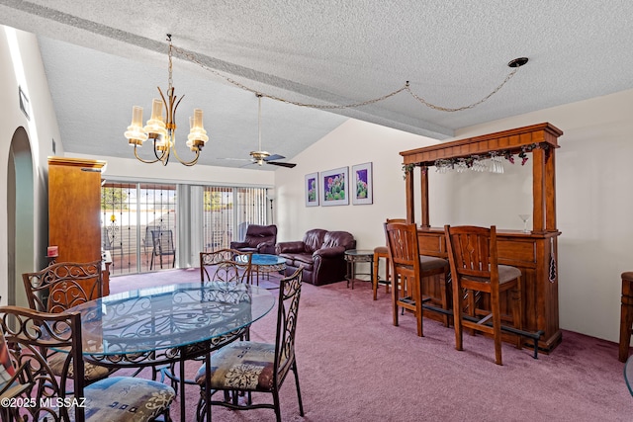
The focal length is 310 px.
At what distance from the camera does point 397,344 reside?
287cm

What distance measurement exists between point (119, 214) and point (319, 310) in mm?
4959

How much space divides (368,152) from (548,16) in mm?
3758

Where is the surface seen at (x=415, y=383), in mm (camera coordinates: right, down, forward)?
(715, 1244, 2219)

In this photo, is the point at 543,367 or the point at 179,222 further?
the point at 179,222

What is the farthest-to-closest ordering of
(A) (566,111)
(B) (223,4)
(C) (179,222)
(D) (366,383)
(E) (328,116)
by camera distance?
(C) (179,222), (E) (328,116), (A) (566,111), (D) (366,383), (B) (223,4)

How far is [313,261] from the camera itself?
5344 mm

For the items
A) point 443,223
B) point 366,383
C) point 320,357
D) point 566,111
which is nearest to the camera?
point 366,383

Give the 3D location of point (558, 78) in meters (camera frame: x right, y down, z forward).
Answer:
(2.08, -1.14, 2.65)

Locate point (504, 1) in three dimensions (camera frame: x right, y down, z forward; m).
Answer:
(1.04, -1.16, 1.70)

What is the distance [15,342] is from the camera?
1033mm

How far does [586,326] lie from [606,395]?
1.32 m

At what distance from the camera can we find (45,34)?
75.9 inches

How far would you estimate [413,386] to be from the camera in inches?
86.0

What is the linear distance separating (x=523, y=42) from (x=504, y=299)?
224 cm

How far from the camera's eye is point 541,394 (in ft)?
6.79

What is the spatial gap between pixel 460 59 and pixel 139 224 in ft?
21.7

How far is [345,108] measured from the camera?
3184 mm

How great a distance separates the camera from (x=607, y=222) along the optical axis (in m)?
2.99

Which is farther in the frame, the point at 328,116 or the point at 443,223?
the point at 328,116

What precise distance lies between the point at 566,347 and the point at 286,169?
621 centimetres

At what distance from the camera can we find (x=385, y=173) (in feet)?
17.2

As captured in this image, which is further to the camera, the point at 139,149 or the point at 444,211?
the point at 139,149
